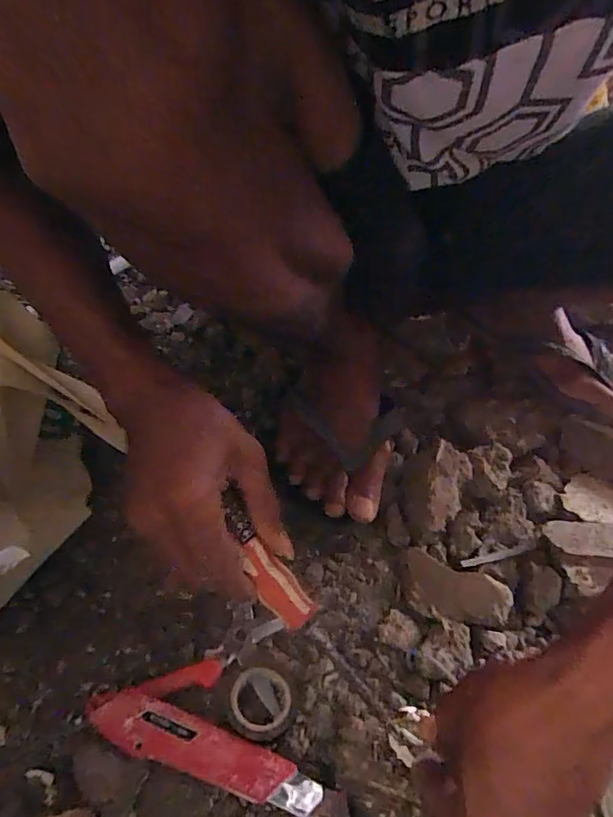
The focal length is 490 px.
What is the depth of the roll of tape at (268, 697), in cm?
34.0
